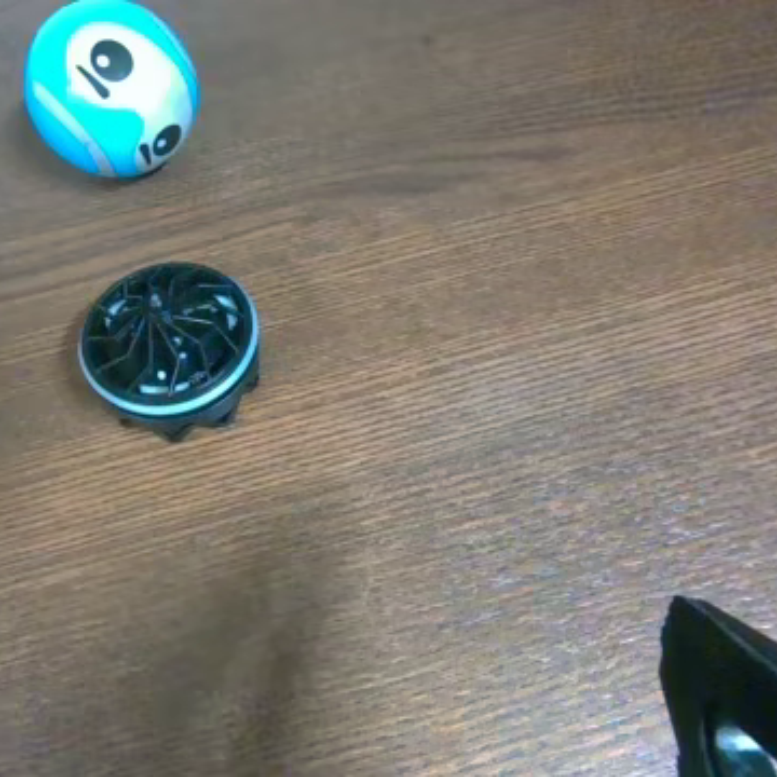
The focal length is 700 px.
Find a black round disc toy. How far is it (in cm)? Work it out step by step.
Pixel: (169, 335)
Endpoints: (125, 417), (223, 275)
Span in pixels = √((223 - 125)² + (417 - 275)²) = 173 px
True span ≈ 5.3 cm
Distance = focal length · true span / span in pixels = 700 · 5.3 / 173 = 21.4 cm
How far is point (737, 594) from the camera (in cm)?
17.8
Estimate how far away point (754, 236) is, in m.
0.236
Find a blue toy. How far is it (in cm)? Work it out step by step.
Pixel: (111, 89)
Endpoints: (24, 88), (197, 88)
Span in pixels = 197 - 24 = 173 px
True span ≈ 5.8 cm
Distance = focal length · true span / span in pixels = 700 · 5.8 / 173 = 23.5 cm
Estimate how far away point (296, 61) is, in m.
0.302
